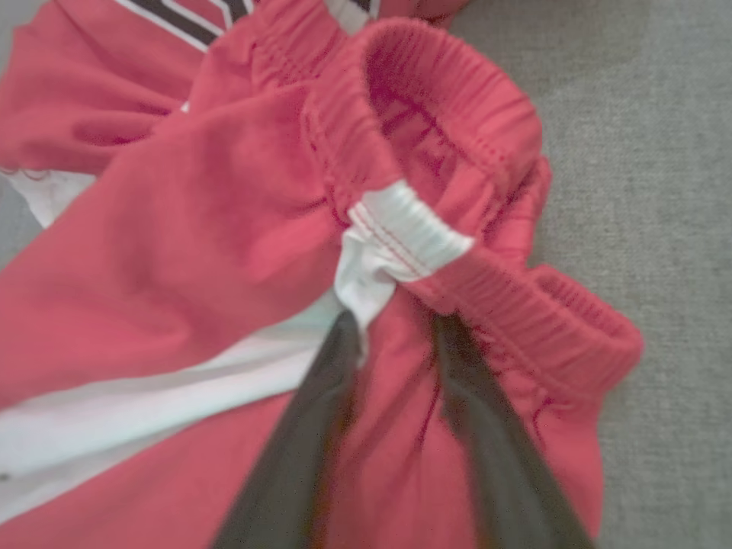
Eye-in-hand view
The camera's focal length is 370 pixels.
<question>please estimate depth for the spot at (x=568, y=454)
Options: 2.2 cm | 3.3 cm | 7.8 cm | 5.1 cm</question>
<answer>7.8 cm</answer>
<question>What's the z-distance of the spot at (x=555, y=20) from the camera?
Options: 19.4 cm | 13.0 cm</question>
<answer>13.0 cm</answer>
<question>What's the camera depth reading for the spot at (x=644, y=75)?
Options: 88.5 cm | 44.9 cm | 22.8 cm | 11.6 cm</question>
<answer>11.6 cm</answer>
